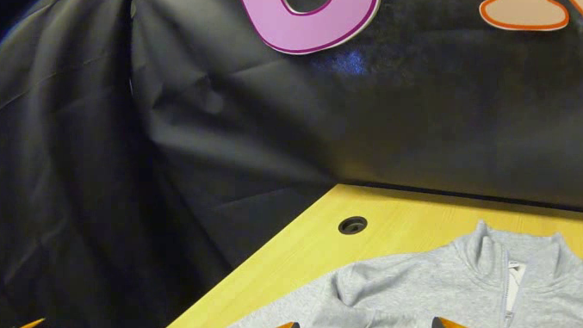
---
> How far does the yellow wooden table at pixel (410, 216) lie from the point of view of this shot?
44.3 cm
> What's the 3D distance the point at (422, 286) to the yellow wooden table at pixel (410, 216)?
18.5 cm
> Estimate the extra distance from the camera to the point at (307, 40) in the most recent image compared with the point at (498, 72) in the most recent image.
14.1 cm
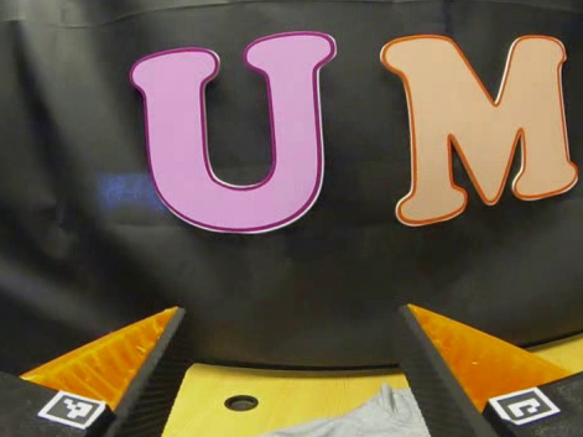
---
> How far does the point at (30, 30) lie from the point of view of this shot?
51.8 cm
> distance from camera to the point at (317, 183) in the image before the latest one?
61.0 cm
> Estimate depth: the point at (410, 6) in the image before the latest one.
30.3 cm
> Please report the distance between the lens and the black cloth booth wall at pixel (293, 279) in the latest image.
59.4 cm
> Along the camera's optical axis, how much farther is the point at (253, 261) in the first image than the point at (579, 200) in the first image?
22.8 cm
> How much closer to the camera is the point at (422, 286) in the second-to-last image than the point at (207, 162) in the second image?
28.8 cm
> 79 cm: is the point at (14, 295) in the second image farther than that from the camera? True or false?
false
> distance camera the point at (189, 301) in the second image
62.1 cm
